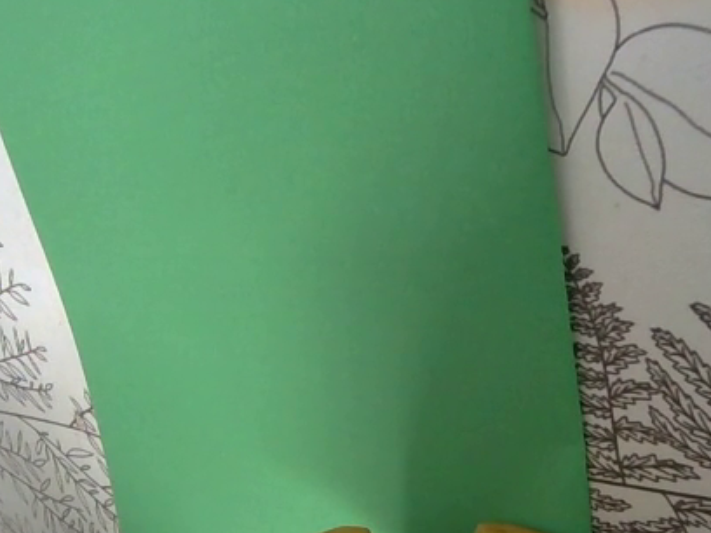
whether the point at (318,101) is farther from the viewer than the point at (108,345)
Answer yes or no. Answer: no
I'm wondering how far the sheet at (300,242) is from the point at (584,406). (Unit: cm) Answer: 4
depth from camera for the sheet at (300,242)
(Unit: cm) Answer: 9
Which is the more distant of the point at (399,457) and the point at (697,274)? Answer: point at (399,457)
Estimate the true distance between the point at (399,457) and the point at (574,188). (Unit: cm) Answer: 4
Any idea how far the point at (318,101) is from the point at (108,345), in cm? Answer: 7
